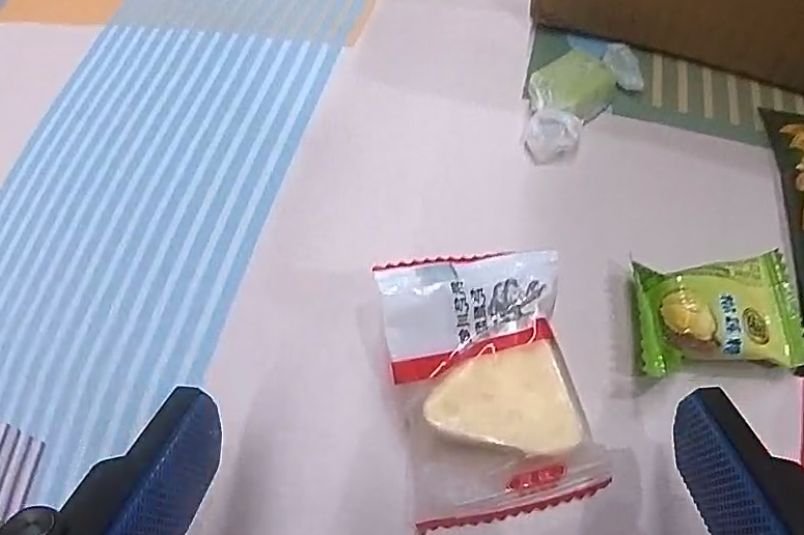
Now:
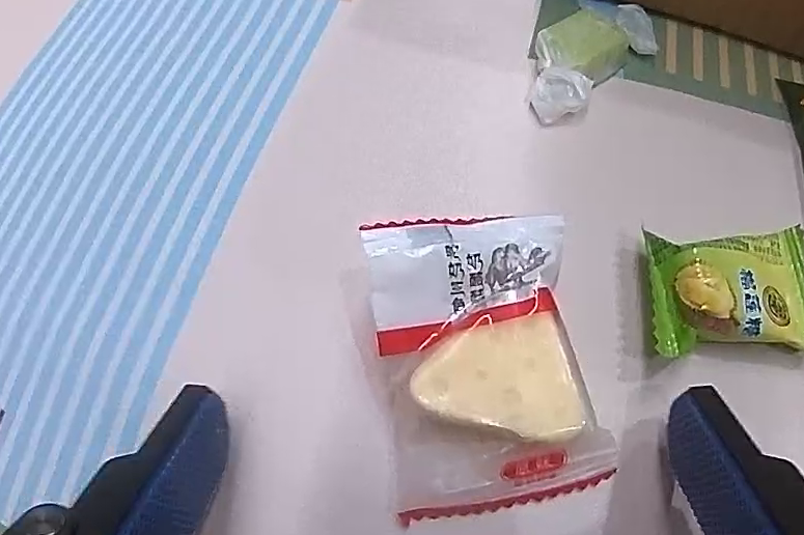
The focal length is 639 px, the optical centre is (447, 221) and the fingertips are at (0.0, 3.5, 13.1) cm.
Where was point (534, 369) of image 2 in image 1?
[534, 391]
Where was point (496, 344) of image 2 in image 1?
[499, 370]
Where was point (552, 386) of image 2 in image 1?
[551, 405]
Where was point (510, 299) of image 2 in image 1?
[511, 329]
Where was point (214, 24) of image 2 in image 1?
[225, 70]
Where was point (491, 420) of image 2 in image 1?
[496, 438]
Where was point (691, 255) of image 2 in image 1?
[675, 283]
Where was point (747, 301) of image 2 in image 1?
[727, 323]
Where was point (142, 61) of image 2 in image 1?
[158, 107]
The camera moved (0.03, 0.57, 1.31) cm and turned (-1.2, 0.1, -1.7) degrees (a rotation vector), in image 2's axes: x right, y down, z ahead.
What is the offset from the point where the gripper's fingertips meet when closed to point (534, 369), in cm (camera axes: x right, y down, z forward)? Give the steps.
In image 1: (534, 391)
Lens distortion: too large to triangulate
Depth: about 11.9 cm
Right of the camera = (x - centre x) * depth / focal length = (534 - 447) * 11.9 / 639 = 1.6 cm
Down from the camera = (y - centre y) * depth / focal length = (369 - 221) * 11.9 / 639 = 2.8 cm
From the fingertips = (right, down, depth) - fingertips = (1.6, 2.8, 11.9) - (0.0, 3.5, 13.1) = (1.6, -0.7, -1.2) cm
Between the fingers? yes
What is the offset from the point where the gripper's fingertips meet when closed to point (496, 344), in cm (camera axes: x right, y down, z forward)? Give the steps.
In image 1: (499, 370)
Lens distortion: too large to triangulate
Depth: about 12.1 cm
Right of the camera = (x - centre x) * depth / focal length = (496 - 447) * 12.1 / 639 = 0.9 cm
Down from the camera = (y - centre y) * depth / focal length = (344 - 221) * 12.1 / 639 = 2.3 cm
From the fingertips = (right, down, depth) - fingertips = (0.9, 2.3, 12.1) - (0.0, 3.5, 13.1) = (0.9, -1.2, -1.0) cm
Between the fingers? maybe
